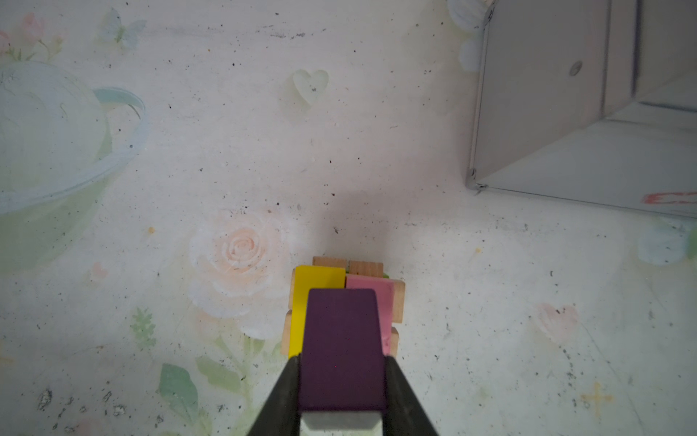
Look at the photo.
The camera depth at the purple block seen at <341, 351> is 8.8 centimetres.
The depth of pixel <415, 314> exceeds that of pixel <616, 87> by 11.6 centimetres.
From the lens, pixel <582, 347> is about 20.8 centimetres away.
Looking at pixel <446, 343> and pixel <592, 99>, the one further back is pixel <446, 343>.
Weighing pixel <511, 143> against pixel <359, 68> for camera distance, the nearer is pixel <511, 143>.
